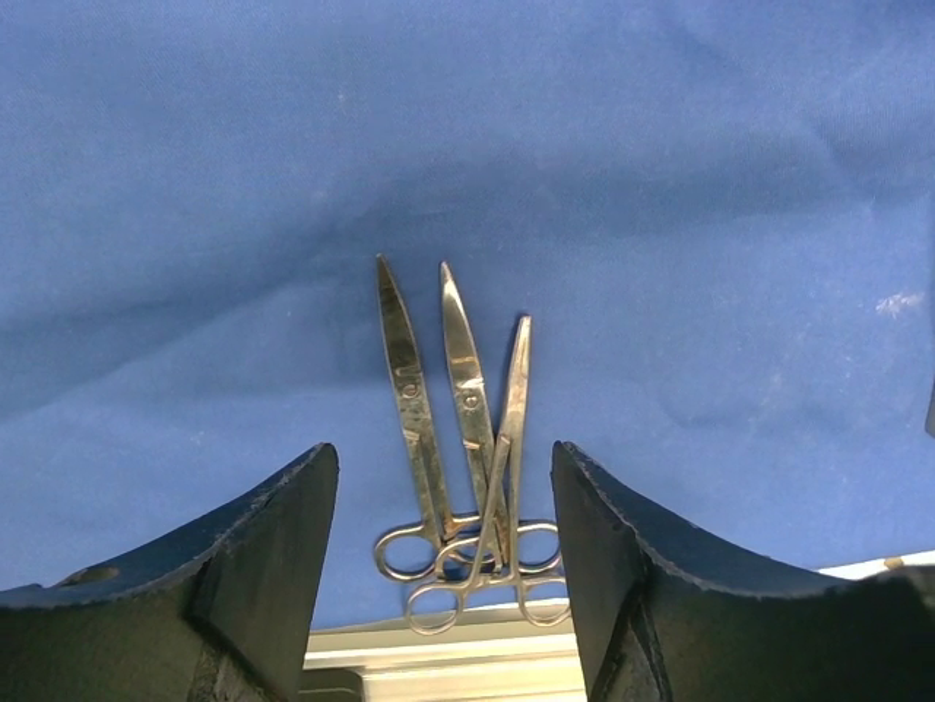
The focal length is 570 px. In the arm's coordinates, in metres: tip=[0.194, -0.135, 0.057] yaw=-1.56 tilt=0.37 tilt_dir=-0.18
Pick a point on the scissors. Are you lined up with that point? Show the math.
Scissors: pixel (440, 527)
Going straight down, the gripper lands at: (440, 369)
Error right in the image ≈ -0.002 m
Error up in the image ≈ -0.068 m
Image right, in the arm's axes = (cos(yaw), sin(yaw)) = (cos(-1.56), sin(-1.56)) = (0.011, -1.000)
Image up, in the arm's axes = (-sin(yaw), cos(yaw)) = (1.000, 0.011)
Move = error right × image right + error up × image up = -0.002 × (0.011, -1.000) + (-0.068) × (1.000, 0.011) = (-0.068, 0.001) m
New position = tip + move = (0.194, -0.135) + (-0.068, 0.001) = (0.126, -0.134) m
Length of the move = √((-0.068)² + 0.001²) = 0.068 m
Lined up (within 0.02 m)? 0.068 ≥ 0.02, so no
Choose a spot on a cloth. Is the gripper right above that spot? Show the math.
Cloth: pixel (687, 182)
Going straight down, the gripper lands at: (440, 369)
Error right in the image ≈ 0.068 m
Error up in the image ≈ 0.061 m
Image right, in the arm's axes = (cos(yaw), sin(yaw)) = (cos(-1.56), sin(-1.56)) = (0.011, -1.000)
Image up, in the arm's axes = (-sin(yaw), cos(yaw)) = (1.000, 0.011)
Move = error right × image right + error up × image up = 0.068 × (0.011, -1.000) + 0.061 × (1.000, 0.011) = (0.062, -0.067) m
New position = tip + move = (0.194, -0.135) + (0.062, -0.067) = (0.256, -0.202) m
Length of the move = √(0.062² + (-0.067)²) = 0.091 m
Lined up (within 0.02 m)? 0.091 ≥ 0.02, so no
